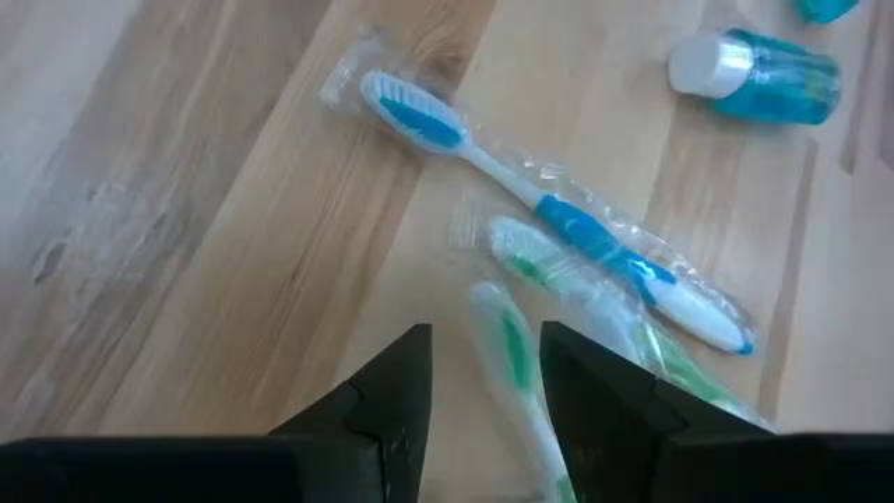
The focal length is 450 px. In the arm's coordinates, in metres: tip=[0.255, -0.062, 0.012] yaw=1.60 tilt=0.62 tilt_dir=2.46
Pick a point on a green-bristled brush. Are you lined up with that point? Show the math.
Green-bristled brush: pixel (510, 348)
Going straight down, the gripper lands at: (445, 329)
Gap right in the image ≈ 0.023 m
Gap up in the image ≈ -0.007 m
Image right, in the arm's axes = (cos(yaw), sin(yaw)) = (cos(1.60), sin(1.60)) = (-0.029, 1.000)
Image up, in the arm's axes = (-sin(yaw), cos(yaw)) = (-1.000, -0.029)
Move = gap right × image right + gap up × image up = 0.023 × (-0.029, 1.000) + (-0.007) × (-1.000, -0.029) = (0.006, 0.023) m
Goal = tip + move = (0.255, -0.062) + (0.006, 0.023) = (0.261, -0.039) m
Distance to move = √(0.006² + 0.023²) = 0.024 m
Lined up (within 0.02 m)? 0.024 ≥ 0.02, so no
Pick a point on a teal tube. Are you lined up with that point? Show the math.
Teal tube: pixel (761, 77)
Going straight down, the gripper lands at: (445, 329)
Gap right in the image ≈ 0.129 m
Gap up in the image ≈ 0.097 m
Image right, in the arm's axes = (cos(yaw), sin(yaw)) = (cos(1.60), sin(1.60)) = (-0.029, 1.000)
Image up, in the arm's axes = (-sin(yaw), cos(yaw)) = (-1.000, -0.029)
Move = gap right × image right + gap up × image up = 0.129 × (-0.029, 1.000) + 0.097 × (-1.000, -0.029) = (-0.101, 0.126) m
Goal = tip + move = (0.255, -0.062) + (-0.101, 0.126) = (0.154, 0.064) m
Distance to move = √((-0.101)² + 0.126²) = 0.161 m
Lined up (within 0.02 m)? 0.161 ≥ 0.02, so no
